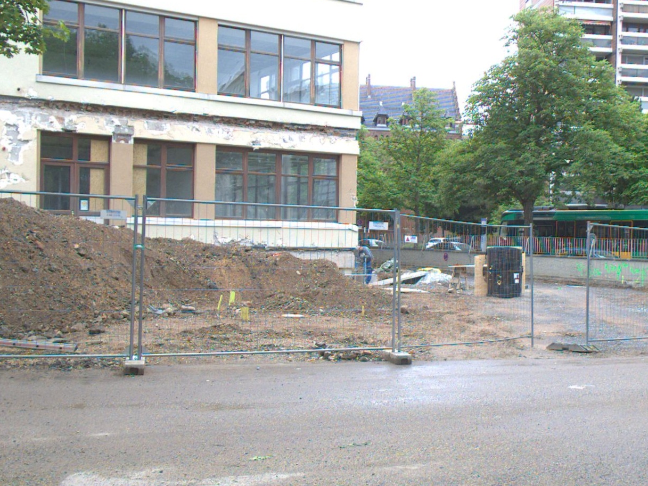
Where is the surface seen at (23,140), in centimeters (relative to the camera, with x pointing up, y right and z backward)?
(307, -942, -2811)

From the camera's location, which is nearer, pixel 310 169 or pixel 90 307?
pixel 90 307

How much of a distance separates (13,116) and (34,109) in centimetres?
70

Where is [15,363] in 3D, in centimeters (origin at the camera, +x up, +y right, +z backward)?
(-142, -377, -1097)

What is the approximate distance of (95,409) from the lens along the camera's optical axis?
8323 mm

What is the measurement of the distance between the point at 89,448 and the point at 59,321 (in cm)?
816

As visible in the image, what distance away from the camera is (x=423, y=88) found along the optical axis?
171ft

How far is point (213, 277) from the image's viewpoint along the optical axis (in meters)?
20.1

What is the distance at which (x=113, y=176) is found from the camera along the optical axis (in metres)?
29.5

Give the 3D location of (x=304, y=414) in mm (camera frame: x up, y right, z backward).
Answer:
(-1560, -188, -8253)

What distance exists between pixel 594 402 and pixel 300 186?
81.9 ft

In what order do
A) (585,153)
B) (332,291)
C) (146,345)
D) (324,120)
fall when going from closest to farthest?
1. (146,345)
2. (332,291)
3. (324,120)
4. (585,153)

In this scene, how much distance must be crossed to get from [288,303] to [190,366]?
26.1 feet

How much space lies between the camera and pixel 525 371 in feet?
36.1

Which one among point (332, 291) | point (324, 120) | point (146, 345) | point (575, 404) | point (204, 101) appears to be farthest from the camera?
point (324, 120)

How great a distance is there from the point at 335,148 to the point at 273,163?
12.7 feet

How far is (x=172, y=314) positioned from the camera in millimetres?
17153

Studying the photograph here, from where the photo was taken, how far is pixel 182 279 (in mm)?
19898

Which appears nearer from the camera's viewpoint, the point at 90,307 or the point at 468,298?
the point at 90,307

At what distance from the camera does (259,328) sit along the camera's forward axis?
15.1 metres

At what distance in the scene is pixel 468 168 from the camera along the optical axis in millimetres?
43116

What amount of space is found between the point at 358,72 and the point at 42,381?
84.8ft

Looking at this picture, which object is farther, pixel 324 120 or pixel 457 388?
pixel 324 120
